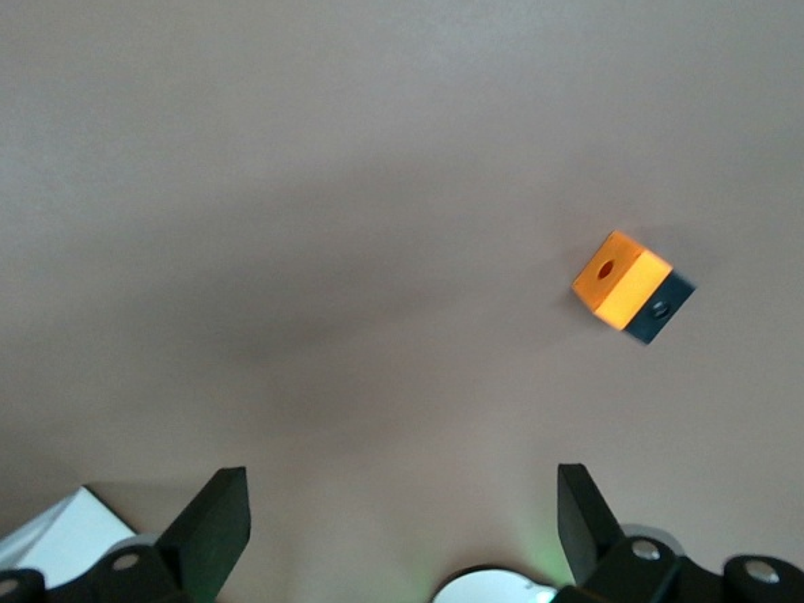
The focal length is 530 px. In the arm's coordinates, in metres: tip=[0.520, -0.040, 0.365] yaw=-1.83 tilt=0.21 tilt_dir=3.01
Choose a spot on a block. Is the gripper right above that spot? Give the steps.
Block: at (629, 287)
Going straight down, the gripper lands at: (412, 223)
Offset right in the image ≈ 0.191 m
Offset up in the image ≈ -0.046 m
Image right, in the arm's axes = (cos(yaw), sin(yaw)) = (cos(-1.83), sin(-1.83)) = (-0.256, -0.967)
Image up, in the arm's axes = (-sin(yaw), cos(yaw)) = (0.967, -0.256)
Move = offset right × image right + offset up × image up = 0.191 × (-0.256, -0.967) + (-0.046) × (0.967, -0.256) = (-0.093, -0.173) m
Goal = tip + move = (0.520, -0.040) + (-0.093, -0.173) = (0.427, -0.213) m
Length of the move = √((-0.093)² + (-0.173)²) = 0.196 m
Lined up (within 0.02 m)? 0.196 ≥ 0.02, so no
